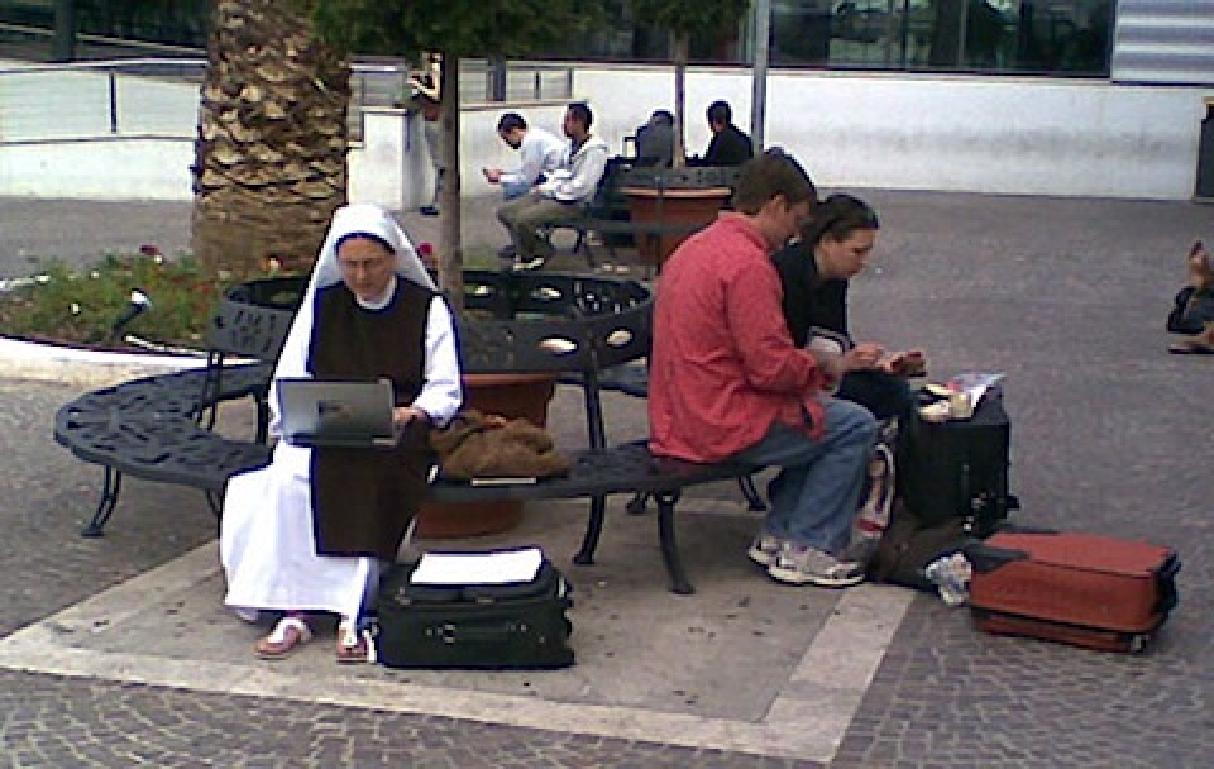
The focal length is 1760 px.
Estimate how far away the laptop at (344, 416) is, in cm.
521.9
